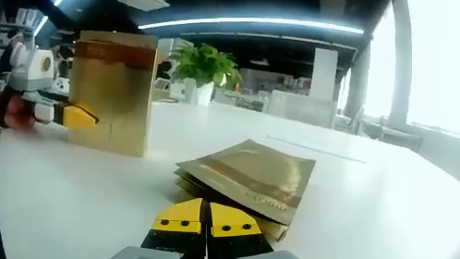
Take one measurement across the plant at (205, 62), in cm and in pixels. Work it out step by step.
Physical size ≈ 19.9 cm
Opposite edges: (205, 43), (205, 83)
Apparent size = 83 - 43 = 40 px
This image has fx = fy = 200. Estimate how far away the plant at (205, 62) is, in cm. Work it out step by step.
Distance from the camera = focal length × physical size / apparent size = 200 × 19.9 / 40 = 99.5 cm
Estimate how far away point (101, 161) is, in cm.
21.5
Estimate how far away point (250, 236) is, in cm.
7.0
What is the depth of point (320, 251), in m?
0.111
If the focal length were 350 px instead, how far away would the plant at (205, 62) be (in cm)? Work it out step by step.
Distance from the camera = focal length × physical size / apparent size = 350 × 19.9 / 40 = 174.1 cm
